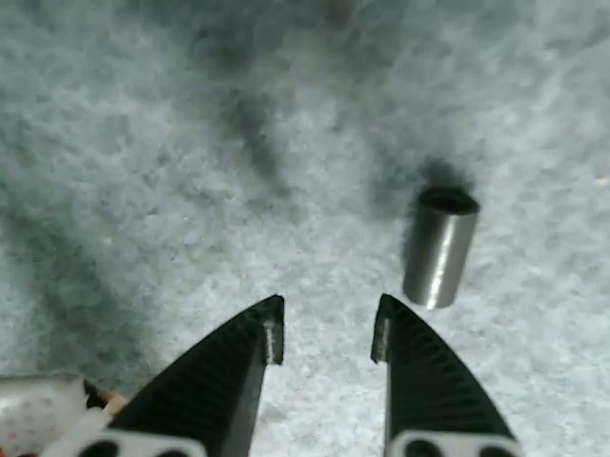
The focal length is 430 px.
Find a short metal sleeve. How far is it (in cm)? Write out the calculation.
Position in the image: (438, 248)
Edge pixels: (422, 305), (453, 186)
Apparent size = √((453 − 422)² + (305 − 186)²) = 123 px
Actual size ≈ 3.9 cm
Distance from the camera = focal length × actual size ÷ apparent size = 430 × 3.9 ÷ 123 = 13.6 cm
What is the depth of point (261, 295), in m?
0.160
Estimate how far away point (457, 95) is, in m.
0.122
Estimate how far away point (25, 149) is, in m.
0.144
